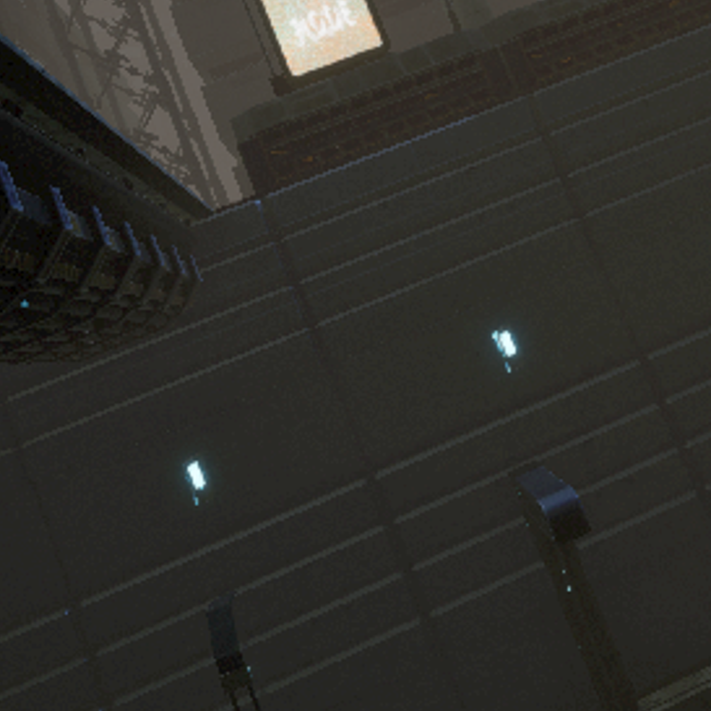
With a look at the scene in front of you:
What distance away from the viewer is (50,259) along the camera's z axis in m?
9.59

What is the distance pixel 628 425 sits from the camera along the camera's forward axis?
54.8 feet

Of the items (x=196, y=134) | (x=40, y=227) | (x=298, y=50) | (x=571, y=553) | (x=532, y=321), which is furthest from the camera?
(x=196, y=134)

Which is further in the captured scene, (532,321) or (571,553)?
(532,321)

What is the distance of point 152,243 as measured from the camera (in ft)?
44.4

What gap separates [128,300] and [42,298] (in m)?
2.96

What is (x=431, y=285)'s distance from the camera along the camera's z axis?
1682 cm

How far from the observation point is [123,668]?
56.2ft

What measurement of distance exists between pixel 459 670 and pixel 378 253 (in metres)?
8.24

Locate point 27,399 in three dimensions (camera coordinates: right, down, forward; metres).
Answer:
(-6.19, 0.66, 17.17)

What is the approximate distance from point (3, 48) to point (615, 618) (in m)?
14.8

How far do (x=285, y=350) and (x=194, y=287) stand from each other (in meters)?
2.17

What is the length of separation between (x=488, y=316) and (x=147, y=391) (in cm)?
695

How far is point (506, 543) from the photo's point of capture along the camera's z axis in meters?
16.8

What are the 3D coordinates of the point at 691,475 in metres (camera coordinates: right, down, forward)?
(6.84, 2.32, 16.71)

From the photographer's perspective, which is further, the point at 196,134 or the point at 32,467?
the point at 196,134

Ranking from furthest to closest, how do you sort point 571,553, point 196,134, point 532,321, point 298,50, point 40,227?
1. point 196,134
2. point 298,50
3. point 532,321
4. point 571,553
5. point 40,227

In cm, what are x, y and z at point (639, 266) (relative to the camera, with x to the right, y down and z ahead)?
(599, -192, 1685)

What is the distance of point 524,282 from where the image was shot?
16.8 m

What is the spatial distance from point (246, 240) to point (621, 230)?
770 cm

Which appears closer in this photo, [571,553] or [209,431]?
[571,553]

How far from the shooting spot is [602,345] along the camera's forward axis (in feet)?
55.4

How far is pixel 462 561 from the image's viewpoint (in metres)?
16.9
